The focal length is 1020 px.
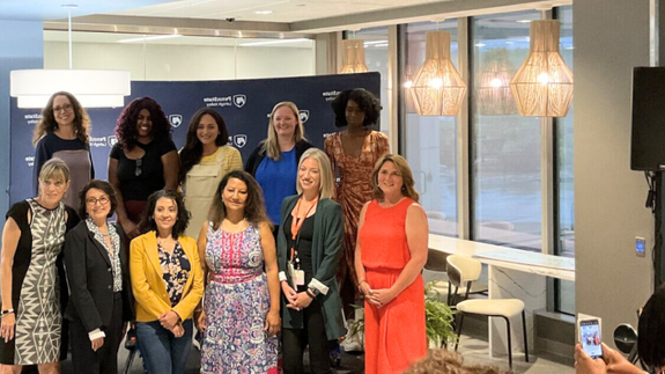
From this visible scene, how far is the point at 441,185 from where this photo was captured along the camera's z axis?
1029 cm

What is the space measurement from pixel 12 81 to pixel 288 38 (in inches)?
191

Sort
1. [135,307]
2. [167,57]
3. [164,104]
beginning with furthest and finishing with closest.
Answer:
[167,57]
[164,104]
[135,307]

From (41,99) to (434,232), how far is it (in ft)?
14.9

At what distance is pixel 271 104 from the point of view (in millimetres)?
7822

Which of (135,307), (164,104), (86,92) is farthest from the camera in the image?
(164,104)

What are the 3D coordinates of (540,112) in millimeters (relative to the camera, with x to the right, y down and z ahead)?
(1612, -573, 7850)

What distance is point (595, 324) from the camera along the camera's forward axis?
10.5 ft

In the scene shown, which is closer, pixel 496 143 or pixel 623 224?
pixel 623 224

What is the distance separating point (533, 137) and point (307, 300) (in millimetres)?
3895

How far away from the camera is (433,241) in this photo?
31.1 ft

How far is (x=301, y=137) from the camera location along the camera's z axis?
6.68 meters

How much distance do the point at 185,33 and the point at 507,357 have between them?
4940mm

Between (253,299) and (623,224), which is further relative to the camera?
(623,224)

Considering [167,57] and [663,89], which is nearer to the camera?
[663,89]

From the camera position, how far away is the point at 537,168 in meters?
9.03

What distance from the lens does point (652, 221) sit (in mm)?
6640

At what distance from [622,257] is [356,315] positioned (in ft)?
6.23

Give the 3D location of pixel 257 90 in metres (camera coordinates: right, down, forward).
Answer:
(-0.58, -0.74, 7.83)

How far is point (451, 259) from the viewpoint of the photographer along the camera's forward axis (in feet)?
27.1

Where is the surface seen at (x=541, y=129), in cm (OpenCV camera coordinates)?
(182, -50, 879)

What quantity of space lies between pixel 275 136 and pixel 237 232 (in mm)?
1090

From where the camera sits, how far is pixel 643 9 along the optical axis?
6638 millimetres
